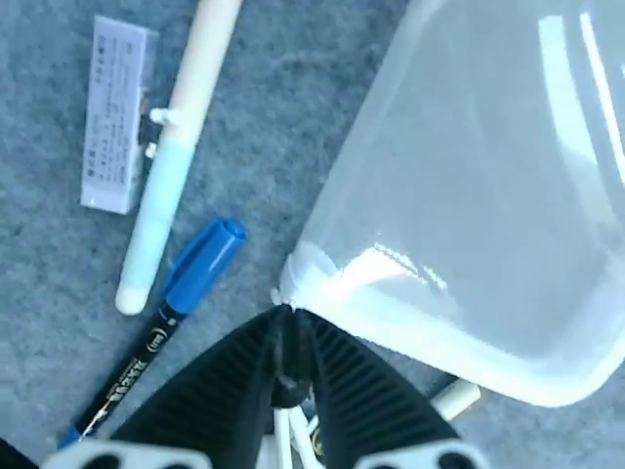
<question>How far from the camera would you say the eraser near (112, 111) is, in meters?</question>
<answer>Maybe 0.141 m.</answer>
<question>Between the pen near (171, 161) and the eraser near (112, 111), what's the distance, in meters?</question>
<answer>0.023 m</answer>
<question>Estimate depth: the pen near (171, 161). (Unit: meters)</question>
<answer>It's about 0.151 m away.</answer>
<question>Work out how far the marker near (167, 304) is from the camera's viewpoint. (Unit: meters)</question>
<answer>I'd say 0.168 m.</answer>
<question>How distant is the marker near (167, 304) from the spot at (562, 370), in meters?</question>
<answer>Approximately 0.164 m.</answer>
<question>Measure the spot at (132, 341) to the spot at (483, 354), straight line. (Unit: meters)</question>
<answer>About 0.146 m, straight-line.</answer>
